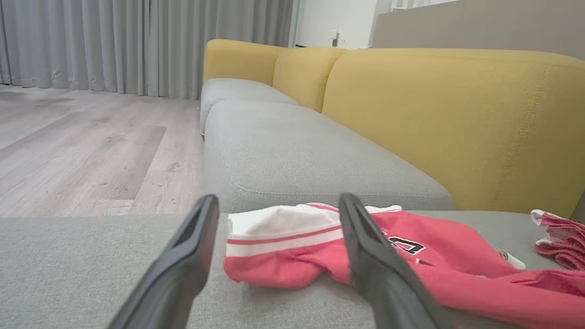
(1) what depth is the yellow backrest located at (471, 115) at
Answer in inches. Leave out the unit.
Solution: 30.6
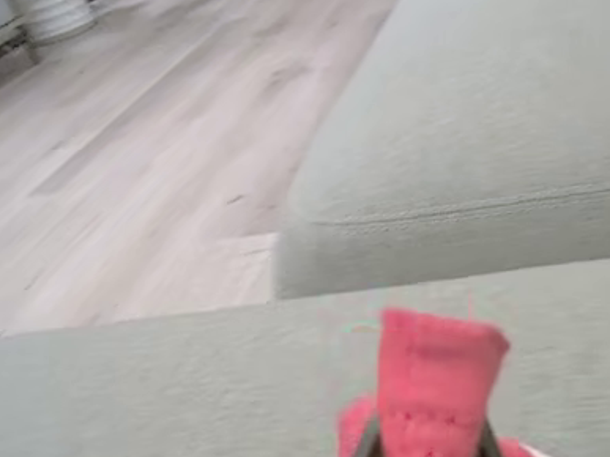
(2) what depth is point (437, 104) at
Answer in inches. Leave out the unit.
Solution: 21.4
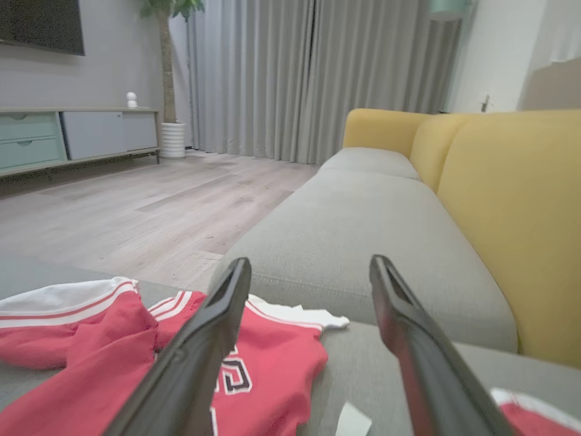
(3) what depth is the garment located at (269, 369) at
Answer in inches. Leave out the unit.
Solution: 10.0
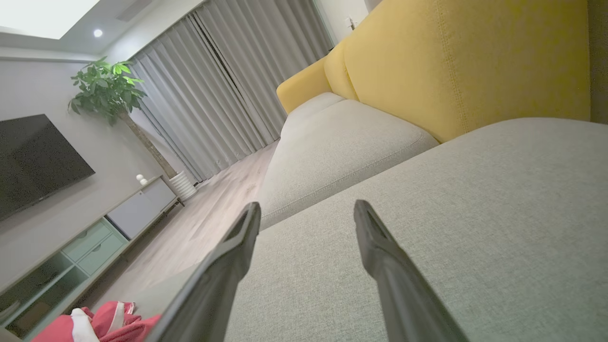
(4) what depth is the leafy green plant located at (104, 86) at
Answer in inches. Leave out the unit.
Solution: 97.5
